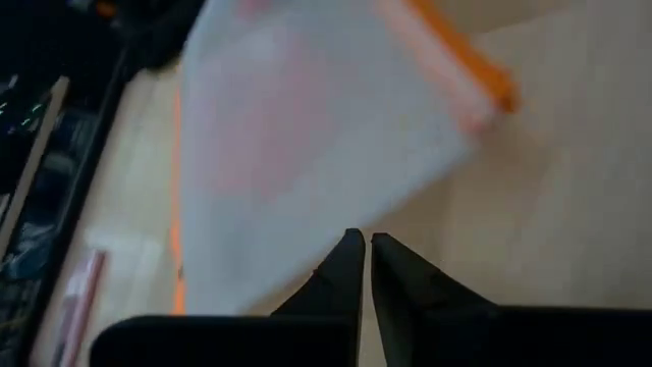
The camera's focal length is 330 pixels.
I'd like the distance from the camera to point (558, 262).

4.2 inches.

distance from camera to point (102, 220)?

17.7 inches.

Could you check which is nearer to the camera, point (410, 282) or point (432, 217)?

Point (410, 282).

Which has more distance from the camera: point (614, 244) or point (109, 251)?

Point (109, 251).

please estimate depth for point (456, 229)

5.2 inches.

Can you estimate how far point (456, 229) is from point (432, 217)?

0.5 inches.

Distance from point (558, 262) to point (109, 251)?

17.7 inches.

